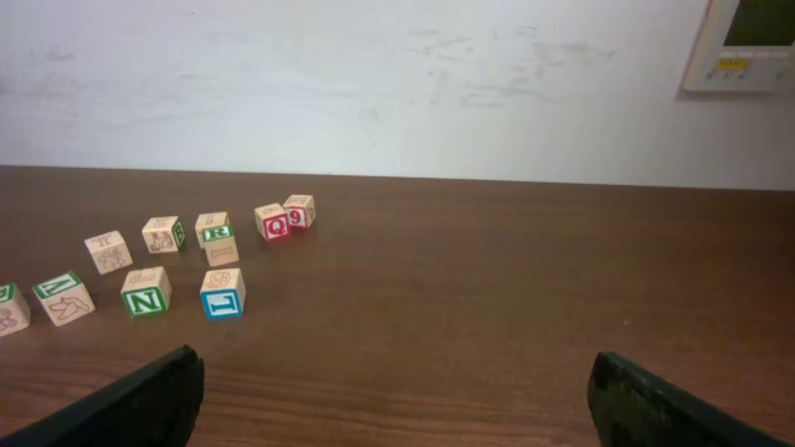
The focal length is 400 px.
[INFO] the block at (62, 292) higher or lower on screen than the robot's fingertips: higher
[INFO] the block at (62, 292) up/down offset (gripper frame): down 5 inches
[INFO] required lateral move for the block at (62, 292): left
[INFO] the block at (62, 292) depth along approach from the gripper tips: 8 inches
